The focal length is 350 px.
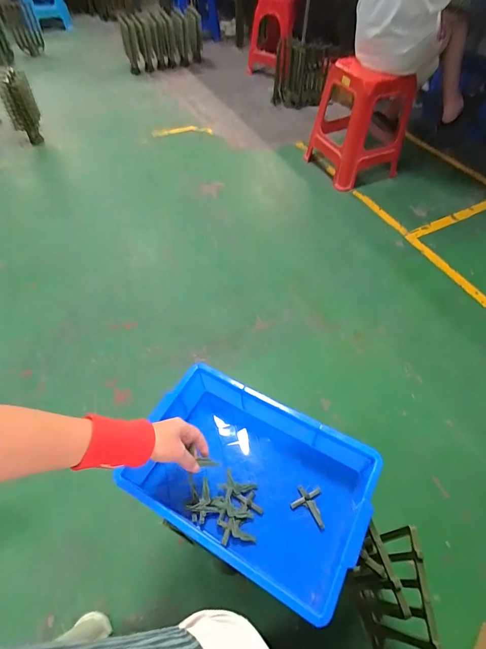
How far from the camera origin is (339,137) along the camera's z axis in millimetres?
1884

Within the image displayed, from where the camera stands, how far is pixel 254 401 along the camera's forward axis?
2.047 ft

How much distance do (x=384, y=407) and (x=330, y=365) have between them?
0.213 m

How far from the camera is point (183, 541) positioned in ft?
2.929

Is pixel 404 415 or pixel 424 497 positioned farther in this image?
pixel 404 415

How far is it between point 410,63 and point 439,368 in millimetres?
1275

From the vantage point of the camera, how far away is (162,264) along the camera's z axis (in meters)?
1.601

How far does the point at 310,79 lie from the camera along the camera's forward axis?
84.77 inches

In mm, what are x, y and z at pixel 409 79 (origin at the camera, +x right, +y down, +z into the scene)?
(748, -1099, 1549)

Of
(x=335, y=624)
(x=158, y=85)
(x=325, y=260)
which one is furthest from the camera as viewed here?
(x=158, y=85)

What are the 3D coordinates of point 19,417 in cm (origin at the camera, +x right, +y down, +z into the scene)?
(-23.8, 9.9, 36.8)

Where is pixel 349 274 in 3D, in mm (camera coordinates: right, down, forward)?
(456, -212, 1481)

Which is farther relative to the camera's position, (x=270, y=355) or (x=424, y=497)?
(x=270, y=355)

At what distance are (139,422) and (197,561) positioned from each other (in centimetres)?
60.1

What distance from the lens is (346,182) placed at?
5.710 feet

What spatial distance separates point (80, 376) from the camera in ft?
3.770

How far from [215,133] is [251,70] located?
71.2 centimetres

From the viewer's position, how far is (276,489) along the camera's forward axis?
24.15 inches

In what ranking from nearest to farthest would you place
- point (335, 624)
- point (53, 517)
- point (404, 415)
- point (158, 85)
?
1. point (335, 624)
2. point (53, 517)
3. point (404, 415)
4. point (158, 85)

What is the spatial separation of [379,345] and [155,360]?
30.91 inches

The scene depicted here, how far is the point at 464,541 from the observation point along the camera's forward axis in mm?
865

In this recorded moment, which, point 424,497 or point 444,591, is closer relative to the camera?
point 444,591

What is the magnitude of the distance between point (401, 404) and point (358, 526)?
0.712m
